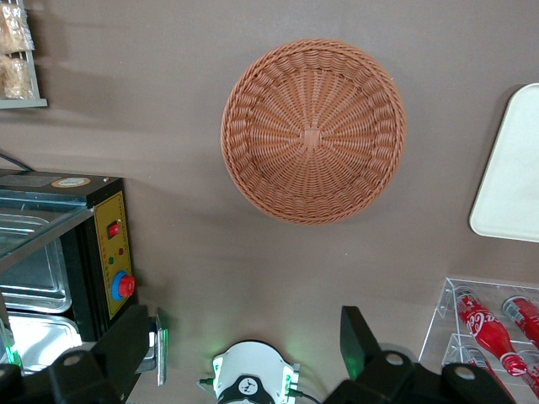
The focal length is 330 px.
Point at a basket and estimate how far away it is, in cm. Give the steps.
Location: (313, 128)
Edge pixels: (271, 215), (355, 48)
Size in the image = sqrt((355 - 271)^2 + (215 - 48)^2) = 187 px
True size ≈ 29.0 cm
Depth = focal length * true size / size in the image = 330 * 29.0 / 187 = 51.2 cm
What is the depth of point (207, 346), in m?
0.763
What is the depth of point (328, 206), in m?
0.579
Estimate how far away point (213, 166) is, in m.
0.610
